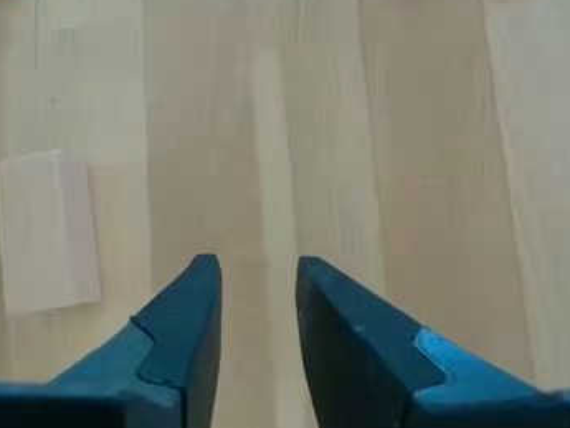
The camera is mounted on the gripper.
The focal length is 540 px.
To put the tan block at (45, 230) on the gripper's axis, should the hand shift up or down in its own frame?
Shift down.
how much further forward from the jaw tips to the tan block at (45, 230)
Close to 8.5 cm.
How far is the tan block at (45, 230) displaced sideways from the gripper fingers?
About 7.2 cm left, I think.
